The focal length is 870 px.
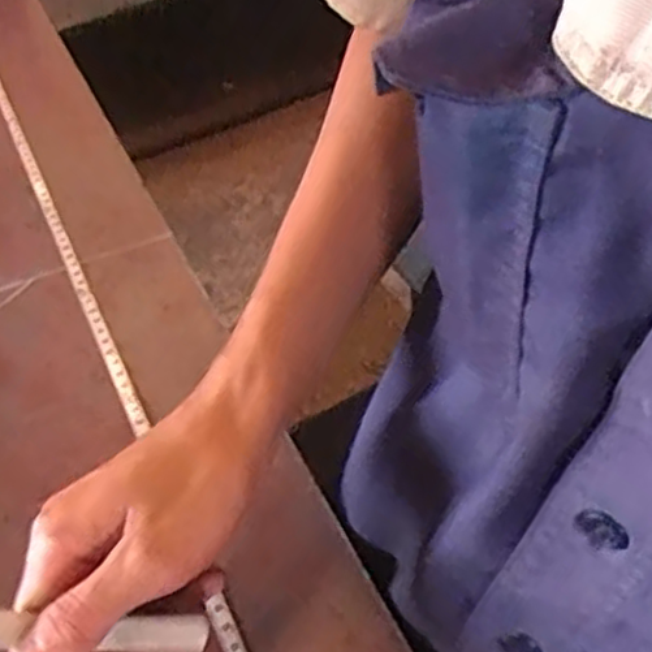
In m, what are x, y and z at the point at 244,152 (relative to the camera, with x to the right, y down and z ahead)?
(-0.207, -0.436, 2.171)

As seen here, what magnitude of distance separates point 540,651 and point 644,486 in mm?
115

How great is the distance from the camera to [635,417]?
23.3 centimetres

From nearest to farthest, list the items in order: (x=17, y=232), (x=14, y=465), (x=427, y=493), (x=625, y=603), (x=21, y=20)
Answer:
(x=625, y=603) < (x=427, y=493) < (x=14, y=465) < (x=17, y=232) < (x=21, y=20)

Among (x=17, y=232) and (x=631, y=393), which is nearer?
(x=631, y=393)

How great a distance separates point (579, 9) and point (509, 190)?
0.046 m

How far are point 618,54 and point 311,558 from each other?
30.2 cm

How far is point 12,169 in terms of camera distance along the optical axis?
0.656 metres

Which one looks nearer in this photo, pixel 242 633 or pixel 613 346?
pixel 613 346

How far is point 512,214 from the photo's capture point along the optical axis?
0.221 m

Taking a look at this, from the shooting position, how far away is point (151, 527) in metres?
0.307

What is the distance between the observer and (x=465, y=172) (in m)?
0.226

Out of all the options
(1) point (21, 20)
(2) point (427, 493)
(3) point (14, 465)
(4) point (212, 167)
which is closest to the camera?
(2) point (427, 493)

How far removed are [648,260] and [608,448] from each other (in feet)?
0.196

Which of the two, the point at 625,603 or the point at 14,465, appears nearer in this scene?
the point at 625,603

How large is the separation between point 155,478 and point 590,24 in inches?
8.44

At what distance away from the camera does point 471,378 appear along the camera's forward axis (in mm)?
307

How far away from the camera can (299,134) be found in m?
2.283

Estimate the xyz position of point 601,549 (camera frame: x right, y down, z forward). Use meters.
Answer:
(0.081, 0.066, 0.269)

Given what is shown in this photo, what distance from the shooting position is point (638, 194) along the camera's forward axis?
201mm

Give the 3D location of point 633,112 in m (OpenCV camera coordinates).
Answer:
(0.061, -0.043, 0.181)

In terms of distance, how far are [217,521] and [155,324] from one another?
0.765ft

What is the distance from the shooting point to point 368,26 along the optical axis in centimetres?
38.8
